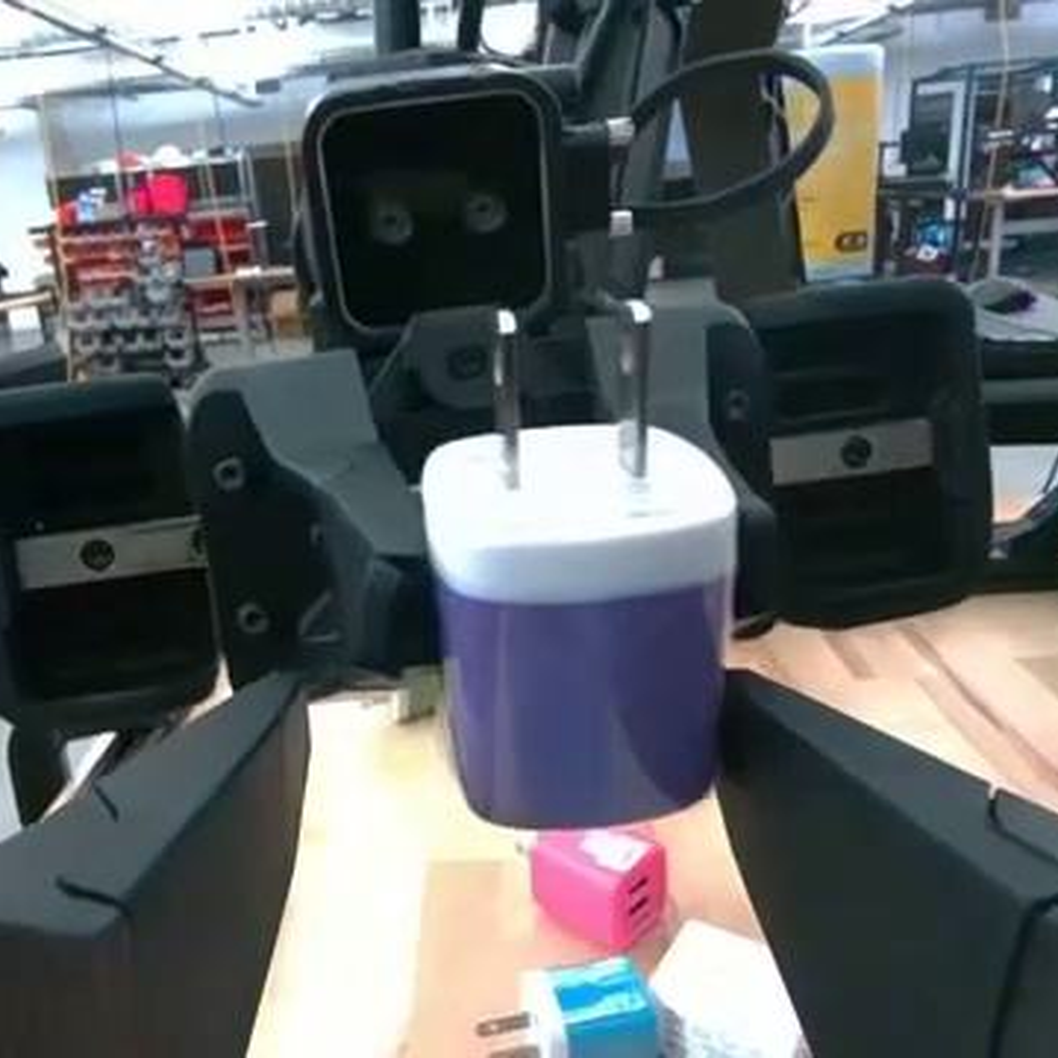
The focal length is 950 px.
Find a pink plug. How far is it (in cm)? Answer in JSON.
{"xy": [601, 868], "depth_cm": 32.9}
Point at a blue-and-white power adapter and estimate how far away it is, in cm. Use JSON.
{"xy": [586, 1009], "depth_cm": 27.7}
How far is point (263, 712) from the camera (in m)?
0.091
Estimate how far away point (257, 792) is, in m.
0.083
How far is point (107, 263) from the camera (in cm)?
454.2
